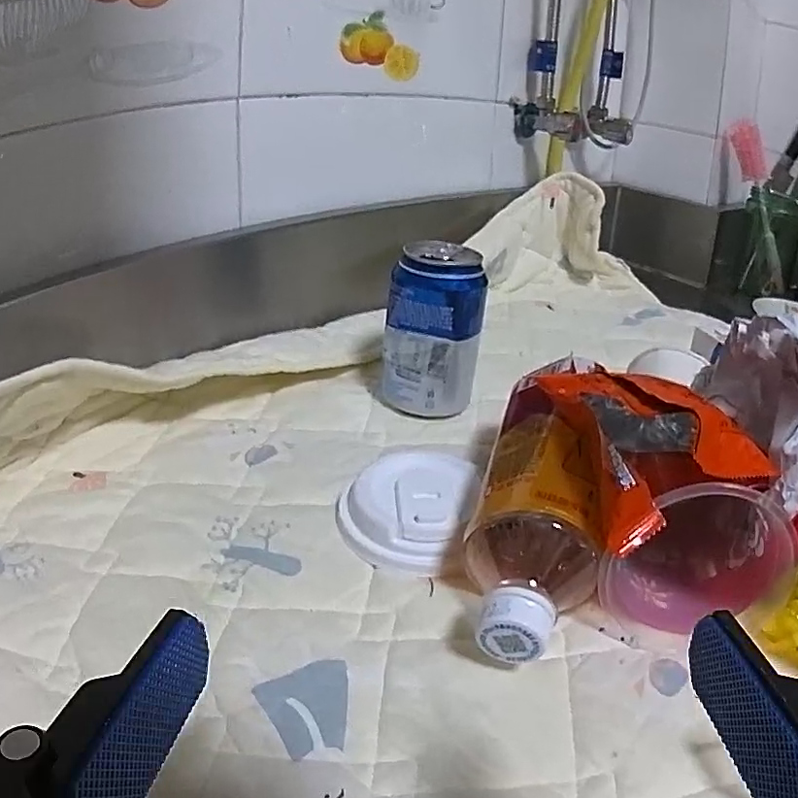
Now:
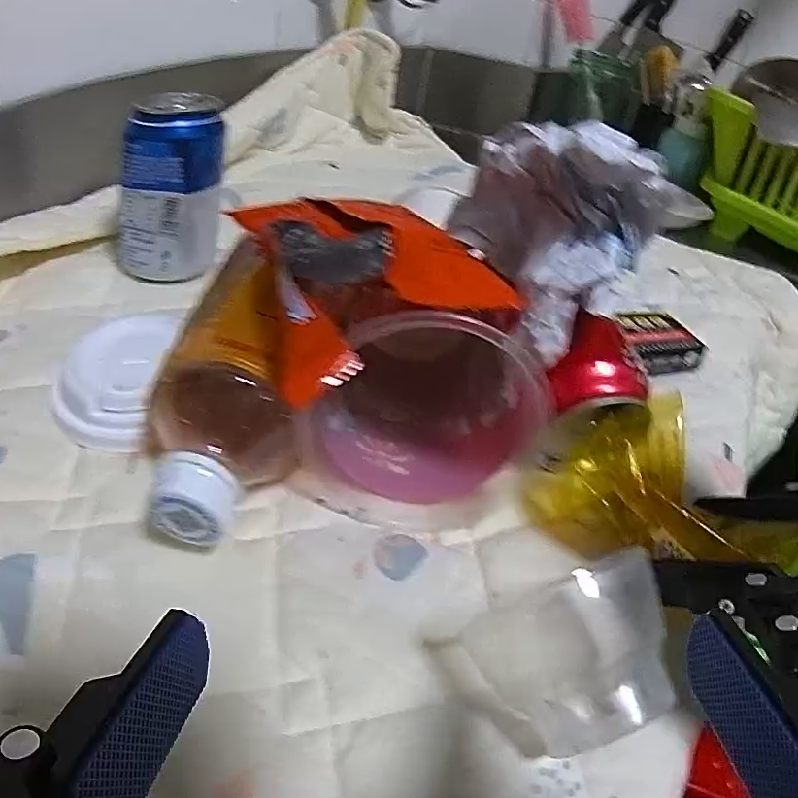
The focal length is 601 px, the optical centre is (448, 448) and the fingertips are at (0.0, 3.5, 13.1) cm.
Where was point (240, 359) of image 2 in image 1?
[559, 511]
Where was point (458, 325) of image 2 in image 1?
[737, 493]
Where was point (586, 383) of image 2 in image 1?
out of view
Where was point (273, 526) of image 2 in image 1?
[563, 649]
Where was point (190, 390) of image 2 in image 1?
[512, 534]
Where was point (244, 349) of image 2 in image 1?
[561, 503]
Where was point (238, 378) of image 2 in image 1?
[556, 526]
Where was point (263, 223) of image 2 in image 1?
[569, 392]
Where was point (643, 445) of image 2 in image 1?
out of view
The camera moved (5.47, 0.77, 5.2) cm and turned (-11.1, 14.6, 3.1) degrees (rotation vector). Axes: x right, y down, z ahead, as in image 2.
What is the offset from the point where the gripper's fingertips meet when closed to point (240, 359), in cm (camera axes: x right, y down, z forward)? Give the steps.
In image 1: (559, 511)
Lens distortion: too large to triangulate
Depth by eye ≈ 19.6 cm
Right of the camera ≈ -7.2 cm
Down from the camera ≈ -3.1 cm
Offset = (right, down, depth) − fingertips = (-7.2, -3.1, 19.6) − (0.0, 3.5, 13.1) = (-7.2, -6.6, 6.5) cm
Between the fingers? no
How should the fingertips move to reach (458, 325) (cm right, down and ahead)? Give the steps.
In image 1: (737, 493)
Lens distortion: too large to triangulate
Depth by eye ≈ 19.2 cm
Right of the camera = (x − centre x) × depth / focal length = (458 − 448) × 19.2 / 601 = 0.3 cm
Down from the camera = (y − centre y) × depth / focal length = (325 − 448) × 19.2 / 601 = -3.9 cm
Offset = (right, down, depth) − fingertips = (0.3, -3.9, 19.2) − (0.0, 3.5, 13.1) = (0.3, -7.4, 6.1) cm
Between the fingers? no
